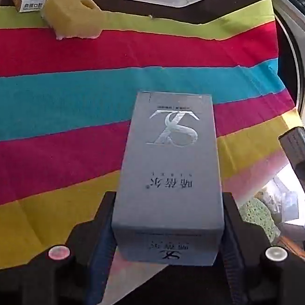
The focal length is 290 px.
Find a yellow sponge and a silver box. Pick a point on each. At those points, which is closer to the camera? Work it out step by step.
Yellow sponge: at (71, 14), depth ≈ 25.1 cm
Silver box: at (168, 176), depth ≈ 11.4 cm
Compare the depths: 11.4 < 25.1
Answer: silver box
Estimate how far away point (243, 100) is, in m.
0.393
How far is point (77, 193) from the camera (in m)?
0.182
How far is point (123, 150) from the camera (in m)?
0.226
